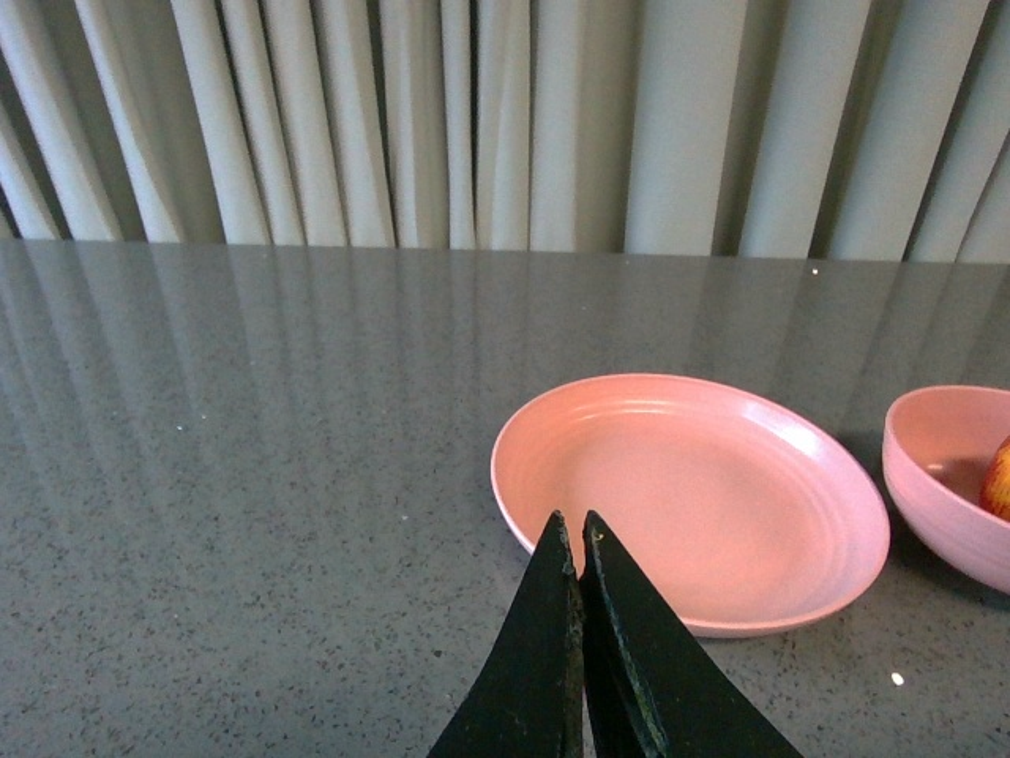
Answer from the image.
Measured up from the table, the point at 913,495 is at 43 mm.
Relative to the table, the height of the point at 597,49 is 201 mm.
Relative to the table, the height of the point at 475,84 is 167 mm.
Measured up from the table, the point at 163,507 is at 0 mm.
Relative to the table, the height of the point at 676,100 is 159 mm.
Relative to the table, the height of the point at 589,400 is 20 mm.
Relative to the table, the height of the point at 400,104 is 148 mm.
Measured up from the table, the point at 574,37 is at 210 mm.
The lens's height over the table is 226 mm.
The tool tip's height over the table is 156 mm.
